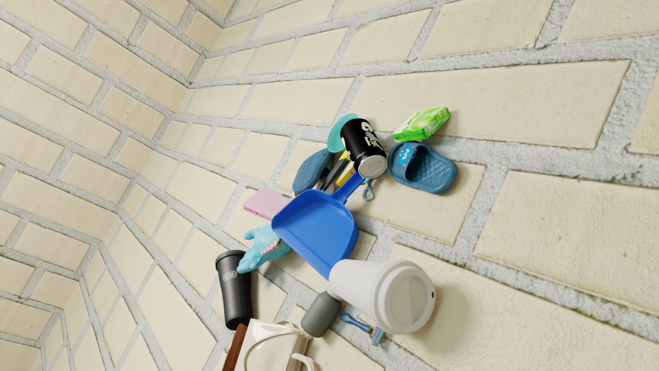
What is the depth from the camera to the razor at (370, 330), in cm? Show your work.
Opposite edges: (341, 313), (379, 343)
Actual size across the line of sight ≈ 9.9 cm
Size in pixels = √((379 − 341)² + (343 − 313)²) = 48 px
Focal length ≈ 470 px
Depth = focal length × actual size / size in pixels = 470 × 9.9 / 48 = 96.9 cm
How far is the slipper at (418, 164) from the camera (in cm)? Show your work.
Opposite edges: (389, 153), (454, 182)
Actual size across the line of sight ≈ 15.4 cm
Size in pixels = √((454 − 389)² + (182 − 153)²) = 71 px
Depth = focal length × actual size / size in pixels = 470 × 15.4 / 71 = 101.9 cm
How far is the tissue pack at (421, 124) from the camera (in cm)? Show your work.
Opposite edges: (401, 142), (443, 106)
Actual size across the line of sight ≈ 12.3 cm
Size in pixels = √((443 − 401)² + (142 − 106)²) = 55 px
Depth = focal length × actual size / size in pixels = 470 × 12.3 / 55 = 105.1 cm
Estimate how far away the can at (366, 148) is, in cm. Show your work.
Opposite edges: (350, 119), (377, 177)
Actual size across the line of sight ≈ 15.2 cm
Size in pixels = √((377 − 350)² + (177 − 119)²) = 64 px
Depth = focal length × actual size / size in pixels = 470 × 15.2 / 64 = 111.6 cm
